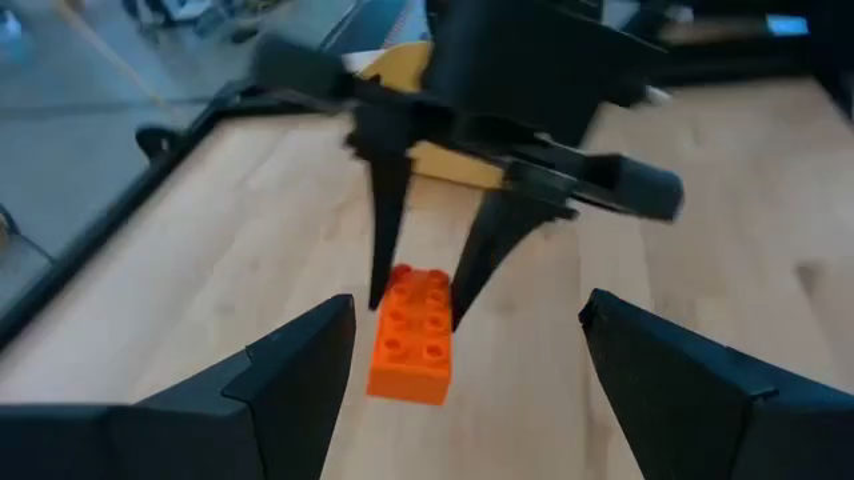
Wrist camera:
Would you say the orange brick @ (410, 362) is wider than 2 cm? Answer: yes
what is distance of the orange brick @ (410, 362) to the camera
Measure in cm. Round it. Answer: 17 cm, roughly.
